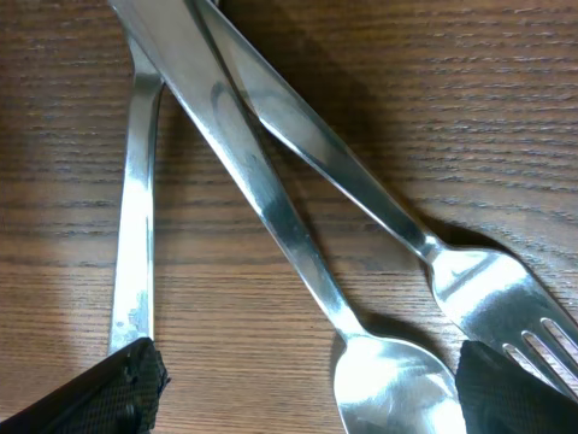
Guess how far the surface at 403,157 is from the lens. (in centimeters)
approx. 10.3 cm

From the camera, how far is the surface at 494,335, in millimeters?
approx. 116 mm

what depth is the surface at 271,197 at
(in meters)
approx. 0.111 m

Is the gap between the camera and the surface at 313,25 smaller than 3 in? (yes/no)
no

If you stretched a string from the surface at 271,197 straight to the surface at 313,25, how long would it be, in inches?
approx. 1.8 in

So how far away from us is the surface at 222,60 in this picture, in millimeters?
approx. 99 mm

